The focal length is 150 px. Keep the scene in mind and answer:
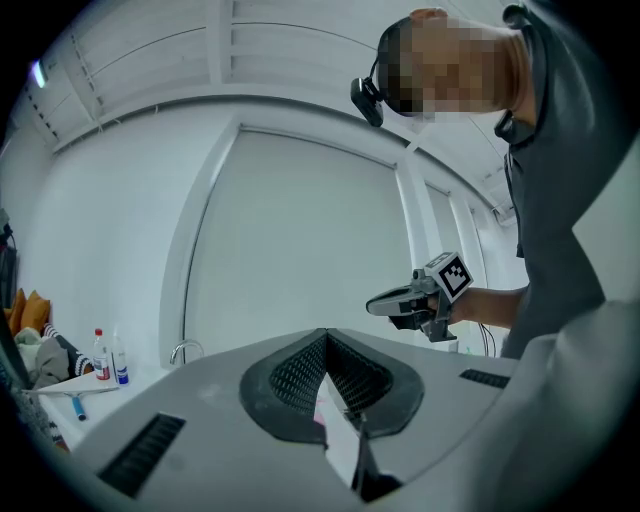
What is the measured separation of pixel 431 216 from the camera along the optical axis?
1.144 metres

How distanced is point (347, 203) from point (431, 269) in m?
0.936

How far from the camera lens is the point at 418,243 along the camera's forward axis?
111.1 cm

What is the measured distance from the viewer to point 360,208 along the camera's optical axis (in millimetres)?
1114

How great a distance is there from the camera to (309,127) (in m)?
1.094

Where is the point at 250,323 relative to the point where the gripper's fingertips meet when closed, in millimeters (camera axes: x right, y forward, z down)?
(-387, 609, 307)

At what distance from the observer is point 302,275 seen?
2.824 feet

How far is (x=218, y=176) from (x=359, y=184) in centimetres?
108.9

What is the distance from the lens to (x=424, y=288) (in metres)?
0.253

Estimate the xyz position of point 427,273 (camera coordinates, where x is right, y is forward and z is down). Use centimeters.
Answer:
(21.5, 27.1, 3.6)

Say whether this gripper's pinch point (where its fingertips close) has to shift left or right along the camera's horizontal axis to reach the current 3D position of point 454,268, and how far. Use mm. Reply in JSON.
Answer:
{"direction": "right", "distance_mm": 236}

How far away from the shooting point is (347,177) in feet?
3.825

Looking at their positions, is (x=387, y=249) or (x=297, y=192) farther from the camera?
(x=387, y=249)

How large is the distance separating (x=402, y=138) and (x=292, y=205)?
1.466 metres

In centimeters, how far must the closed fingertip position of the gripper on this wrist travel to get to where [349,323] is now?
85.1

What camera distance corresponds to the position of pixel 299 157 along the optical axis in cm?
108.5

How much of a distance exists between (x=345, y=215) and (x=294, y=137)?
0.861m

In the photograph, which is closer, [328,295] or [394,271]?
[328,295]

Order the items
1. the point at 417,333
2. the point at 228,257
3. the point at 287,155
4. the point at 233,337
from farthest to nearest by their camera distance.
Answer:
1. the point at 287,155
2. the point at 417,333
3. the point at 228,257
4. the point at 233,337

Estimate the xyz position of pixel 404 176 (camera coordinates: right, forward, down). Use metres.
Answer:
(0.824, 1.300, -0.793)

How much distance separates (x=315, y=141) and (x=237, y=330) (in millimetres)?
1551

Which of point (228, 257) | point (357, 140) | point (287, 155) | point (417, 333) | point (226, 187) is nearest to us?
point (228, 257)

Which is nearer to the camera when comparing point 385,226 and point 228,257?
point 228,257

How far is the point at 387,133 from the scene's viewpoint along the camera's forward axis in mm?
1240

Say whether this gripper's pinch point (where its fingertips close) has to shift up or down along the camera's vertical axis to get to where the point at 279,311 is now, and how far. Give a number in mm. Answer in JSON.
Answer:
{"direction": "down", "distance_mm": 250}

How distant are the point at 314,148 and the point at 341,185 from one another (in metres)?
0.444

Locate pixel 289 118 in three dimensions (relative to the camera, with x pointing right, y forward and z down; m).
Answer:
(-0.277, 1.012, -1.173)
